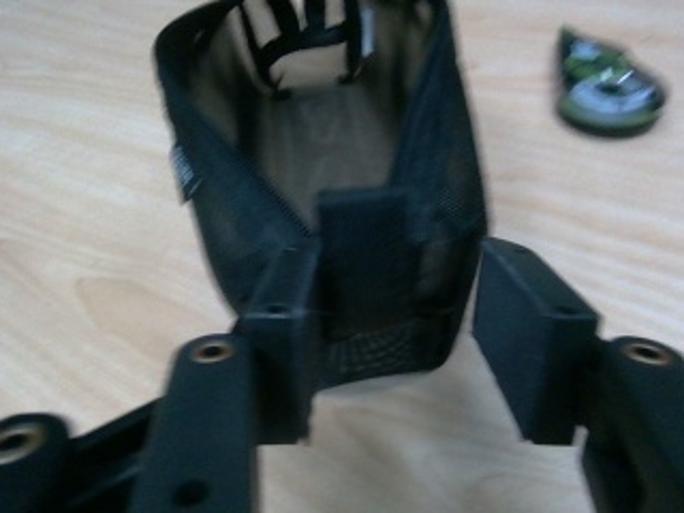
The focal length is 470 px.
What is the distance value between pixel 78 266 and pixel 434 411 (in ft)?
0.54

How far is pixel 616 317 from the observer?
0.16 m

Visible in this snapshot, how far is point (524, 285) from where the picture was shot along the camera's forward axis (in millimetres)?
79

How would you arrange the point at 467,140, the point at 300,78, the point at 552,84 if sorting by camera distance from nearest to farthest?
the point at 467,140 < the point at 552,84 < the point at 300,78

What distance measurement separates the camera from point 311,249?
0.303 feet

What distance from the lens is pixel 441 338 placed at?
0.13 metres

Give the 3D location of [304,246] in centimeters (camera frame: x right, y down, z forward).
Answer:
(-0.7, -0.2, 9.3)

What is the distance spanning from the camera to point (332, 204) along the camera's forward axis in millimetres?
88

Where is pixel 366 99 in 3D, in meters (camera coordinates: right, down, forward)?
(0.014, -0.090, 0.265)

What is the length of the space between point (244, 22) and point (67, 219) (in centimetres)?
13.3

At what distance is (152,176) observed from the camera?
244 millimetres

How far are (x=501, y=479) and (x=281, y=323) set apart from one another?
97 mm

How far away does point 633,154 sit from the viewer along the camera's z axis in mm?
211

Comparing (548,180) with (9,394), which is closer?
(9,394)

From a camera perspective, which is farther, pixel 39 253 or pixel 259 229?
pixel 39 253

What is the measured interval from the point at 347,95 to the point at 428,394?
188mm

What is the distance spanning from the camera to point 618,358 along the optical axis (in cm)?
6.5
